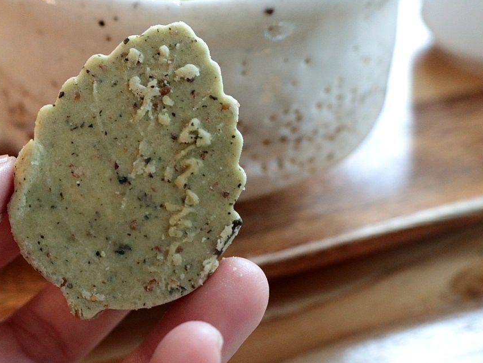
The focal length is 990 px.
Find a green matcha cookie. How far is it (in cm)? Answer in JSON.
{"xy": [132, 176], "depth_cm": 20.0}
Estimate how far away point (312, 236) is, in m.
0.256
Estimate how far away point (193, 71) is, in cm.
19.5
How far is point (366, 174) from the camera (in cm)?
28.3
